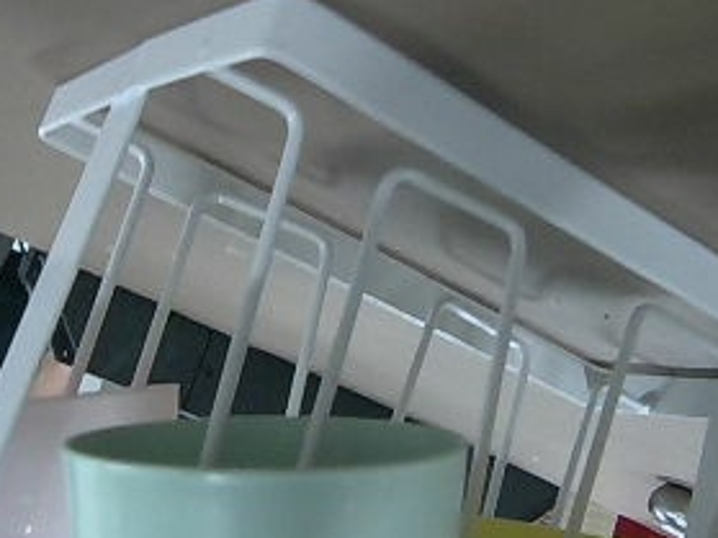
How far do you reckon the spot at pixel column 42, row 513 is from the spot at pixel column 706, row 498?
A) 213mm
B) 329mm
A)
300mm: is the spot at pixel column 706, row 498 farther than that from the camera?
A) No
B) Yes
B)
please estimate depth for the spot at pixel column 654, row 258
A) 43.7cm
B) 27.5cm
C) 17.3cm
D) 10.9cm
B)
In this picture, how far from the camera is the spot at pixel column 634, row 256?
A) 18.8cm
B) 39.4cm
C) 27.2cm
C)
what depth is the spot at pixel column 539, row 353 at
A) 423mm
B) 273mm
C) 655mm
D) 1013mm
A)
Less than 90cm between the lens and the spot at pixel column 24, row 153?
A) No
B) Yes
B)
